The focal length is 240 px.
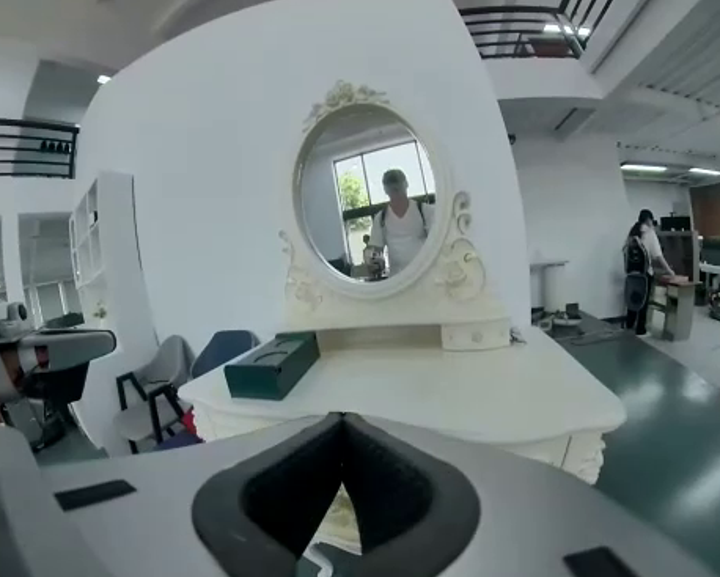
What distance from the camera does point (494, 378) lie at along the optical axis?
16.69 inches

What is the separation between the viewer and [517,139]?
103.34 inches

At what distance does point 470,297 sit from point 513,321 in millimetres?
153

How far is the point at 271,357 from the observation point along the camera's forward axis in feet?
1.642

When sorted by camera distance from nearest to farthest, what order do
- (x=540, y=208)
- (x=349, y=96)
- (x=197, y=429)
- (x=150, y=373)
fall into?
(x=197, y=429)
(x=349, y=96)
(x=150, y=373)
(x=540, y=208)

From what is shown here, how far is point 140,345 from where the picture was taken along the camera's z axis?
1.122 m

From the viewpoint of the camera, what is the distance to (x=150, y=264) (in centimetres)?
114.9

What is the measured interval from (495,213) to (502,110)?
2408 mm

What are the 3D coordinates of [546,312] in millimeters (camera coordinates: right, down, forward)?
(2502, 296, 2758)

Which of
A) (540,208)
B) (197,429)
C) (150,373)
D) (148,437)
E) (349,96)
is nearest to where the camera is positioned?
(197,429)

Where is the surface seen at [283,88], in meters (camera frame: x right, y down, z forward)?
(-0.274, -0.760, 0.720)

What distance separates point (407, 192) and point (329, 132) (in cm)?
34.5

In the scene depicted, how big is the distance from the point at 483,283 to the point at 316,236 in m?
0.551

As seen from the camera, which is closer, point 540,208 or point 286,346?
point 286,346

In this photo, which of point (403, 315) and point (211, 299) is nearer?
point (403, 315)

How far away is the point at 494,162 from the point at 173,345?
5.569ft

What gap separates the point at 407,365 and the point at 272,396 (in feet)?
1.028

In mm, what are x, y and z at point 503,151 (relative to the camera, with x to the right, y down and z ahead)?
(425, -400, 593)

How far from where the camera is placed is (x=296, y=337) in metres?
0.653

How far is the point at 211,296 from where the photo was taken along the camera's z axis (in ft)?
3.267

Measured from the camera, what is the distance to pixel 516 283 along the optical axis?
2.067 ft

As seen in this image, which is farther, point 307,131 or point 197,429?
point 307,131

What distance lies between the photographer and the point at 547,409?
29.8 centimetres
